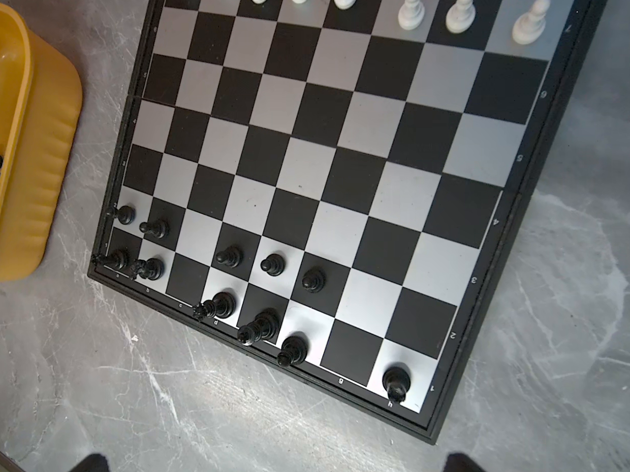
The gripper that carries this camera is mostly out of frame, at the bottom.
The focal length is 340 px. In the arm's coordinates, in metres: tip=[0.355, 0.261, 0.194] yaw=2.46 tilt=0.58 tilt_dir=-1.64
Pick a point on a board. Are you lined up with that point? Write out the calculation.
Board: at (328, 138)
Where the gripper would land: (349, 350)
Error right in the picture ~ -0.014 m
Error up in the picture ~ 0.141 m
Picture right, in the arm's axes = (cos(yaw), sin(yaw)) = (cos(2.46), sin(2.46)) = (-0.777, 0.630)
Picture up, in the arm's axes = (-sin(yaw), cos(yaw)) = (-0.630, -0.777)
Move = error right * picture right + error up * picture up = -0.014 * (-0.777, 0.630) + 0.141 * (-0.630, -0.777) = (-0.078, -0.118) m
Target = tip + move = (0.355, 0.261) + (-0.078, -0.118) = (0.277, 0.143) m
Distance to move = sqrt((-0.078)**2 + (-0.118)**2) = 0.141 m
Lined up (within 0.02 m)? 0.141 >= 0.02, so no
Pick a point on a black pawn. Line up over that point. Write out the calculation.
Black pawn: at (274, 263)
Where the gripper would land: (349, 350)
Error right in the picture ~ -0.051 m
Error up in the picture ~ 0.058 m
Picture right, in the arm's axes = (cos(yaw), sin(yaw)) = (cos(2.46), sin(2.46)) = (-0.777, 0.630)
Picture up, in the arm's axes = (-sin(yaw), cos(yaw)) = (-0.630, -0.777)
Move = error right * picture right + error up * picture up = -0.051 * (-0.777, 0.630) + 0.058 * (-0.630, -0.777) = (0.003, -0.077) m
Target = tip + move = (0.355, 0.261) + (0.003, -0.077) = (0.358, 0.184) m
Distance to move = sqrt(0.003**2 + (-0.077)**2) = 0.077 m
Lined up to begin with (within 0.02 m)? 0.077 >= 0.02, so no
